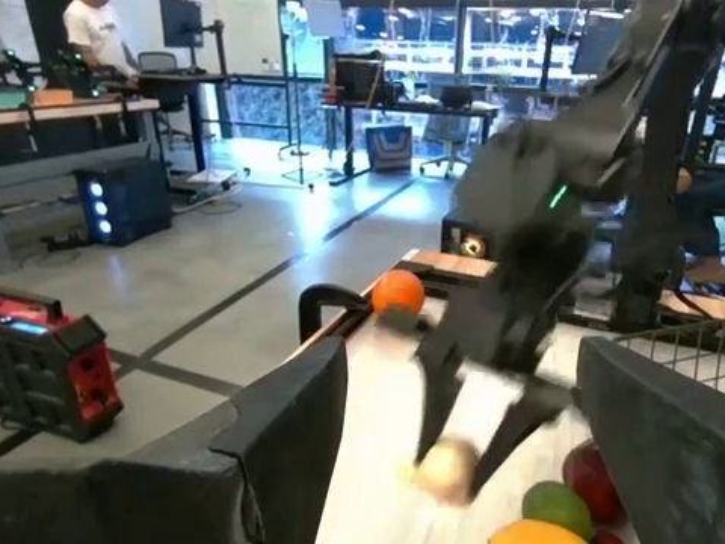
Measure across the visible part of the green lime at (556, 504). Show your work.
Physical span: about 4.9 cm
Endpoints: (525, 494), (589, 516)
Apparent span = sqrt((589 - 525)^2 + (516 - 494)^2) = 68 px
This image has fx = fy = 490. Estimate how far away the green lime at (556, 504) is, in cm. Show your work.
Depth = focal length * physical span / apparent span = 490 * 4.9 / 68 = 35.3 cm
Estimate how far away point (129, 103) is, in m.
3.179
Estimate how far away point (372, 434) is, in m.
0.487
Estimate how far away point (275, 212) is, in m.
3.883
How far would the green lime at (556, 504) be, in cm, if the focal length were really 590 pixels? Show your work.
Depth = focal length * physical span / apparent span = 590 * 4.9 / 68 = 42.5 cm
